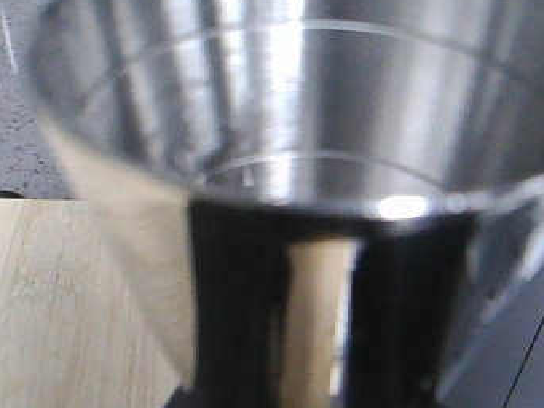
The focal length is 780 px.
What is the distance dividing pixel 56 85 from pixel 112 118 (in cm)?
1.4

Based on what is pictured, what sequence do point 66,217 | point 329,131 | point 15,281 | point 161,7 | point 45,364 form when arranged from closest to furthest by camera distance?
point 161,7
point 329,131
point 45,364
point 15,281
point 66,217

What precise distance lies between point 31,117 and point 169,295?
302mm

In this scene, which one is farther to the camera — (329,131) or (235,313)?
(329,131)

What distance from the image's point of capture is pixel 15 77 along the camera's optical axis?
0.378 meters

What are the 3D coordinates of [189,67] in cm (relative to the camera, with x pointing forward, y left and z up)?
(11.3, 1.2, 2.0)

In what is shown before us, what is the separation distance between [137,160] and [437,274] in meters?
0.056

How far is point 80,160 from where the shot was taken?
2.65 inches

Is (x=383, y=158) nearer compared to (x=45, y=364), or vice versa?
(x=383, y=158)

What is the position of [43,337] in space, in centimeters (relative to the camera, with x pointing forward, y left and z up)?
(22.9, 6.5, -3.8)

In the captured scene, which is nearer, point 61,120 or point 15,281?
point 61,120

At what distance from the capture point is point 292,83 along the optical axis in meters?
0.121

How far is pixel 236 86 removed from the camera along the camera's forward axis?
0.389ft

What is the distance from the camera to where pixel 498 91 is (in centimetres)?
11.0

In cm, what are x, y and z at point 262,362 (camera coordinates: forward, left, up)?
(6.9, 0.1, -1.4)

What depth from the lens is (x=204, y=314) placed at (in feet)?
0.223

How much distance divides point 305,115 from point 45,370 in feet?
0.428

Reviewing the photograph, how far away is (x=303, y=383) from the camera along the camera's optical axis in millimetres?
70

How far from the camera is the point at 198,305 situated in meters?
0.067

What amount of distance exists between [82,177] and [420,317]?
31 millimetres

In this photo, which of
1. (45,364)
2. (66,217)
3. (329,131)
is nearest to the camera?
(329,131)

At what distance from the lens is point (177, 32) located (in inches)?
4.29

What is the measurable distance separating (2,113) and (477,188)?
0.924 ft
